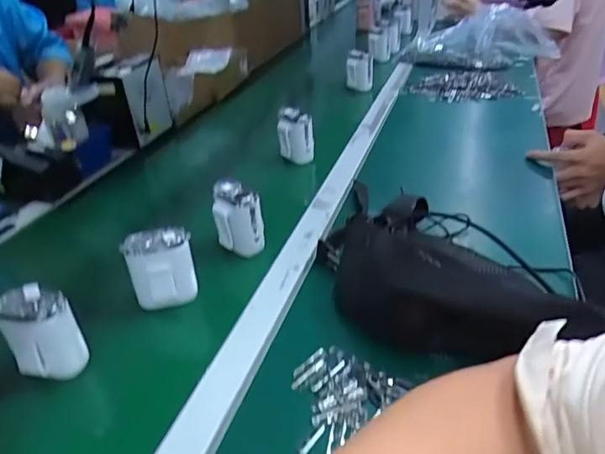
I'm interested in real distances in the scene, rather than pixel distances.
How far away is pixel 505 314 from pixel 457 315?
0.131ft

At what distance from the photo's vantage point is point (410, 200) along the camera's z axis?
619 mm

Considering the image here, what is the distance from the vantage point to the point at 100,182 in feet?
2.903

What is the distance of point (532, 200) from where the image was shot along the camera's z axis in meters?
0.769

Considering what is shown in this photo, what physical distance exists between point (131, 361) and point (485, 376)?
15.77 inches

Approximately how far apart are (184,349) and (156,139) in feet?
1.816

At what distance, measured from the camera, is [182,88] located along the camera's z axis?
1041 mm

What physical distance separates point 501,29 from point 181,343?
1077 mm

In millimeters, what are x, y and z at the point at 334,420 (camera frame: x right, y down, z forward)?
(27, 165, 423)

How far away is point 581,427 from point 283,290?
34.4 cm

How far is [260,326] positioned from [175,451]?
0.495 feet

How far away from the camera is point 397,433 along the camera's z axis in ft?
0.963

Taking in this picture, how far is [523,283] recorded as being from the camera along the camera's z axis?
45.1 cm

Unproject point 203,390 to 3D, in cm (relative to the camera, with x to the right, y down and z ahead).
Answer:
(-9.0, 14.9, 45.4)

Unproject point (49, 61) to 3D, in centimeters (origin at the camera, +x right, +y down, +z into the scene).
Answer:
(-66.9, -43.7, 131.7)

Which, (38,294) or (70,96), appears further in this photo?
(70,96)

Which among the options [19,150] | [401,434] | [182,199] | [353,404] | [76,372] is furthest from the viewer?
[182,199]

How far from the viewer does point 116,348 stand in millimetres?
558

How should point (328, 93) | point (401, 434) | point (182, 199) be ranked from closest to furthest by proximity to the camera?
1. point (401, 434)
2. point (182, 199)
3. point (328, 93)

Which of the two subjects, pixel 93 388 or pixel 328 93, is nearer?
pixel 93 388

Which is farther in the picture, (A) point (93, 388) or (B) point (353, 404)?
(A) point (93, 388)

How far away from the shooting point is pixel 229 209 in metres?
0.612

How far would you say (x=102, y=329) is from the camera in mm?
553
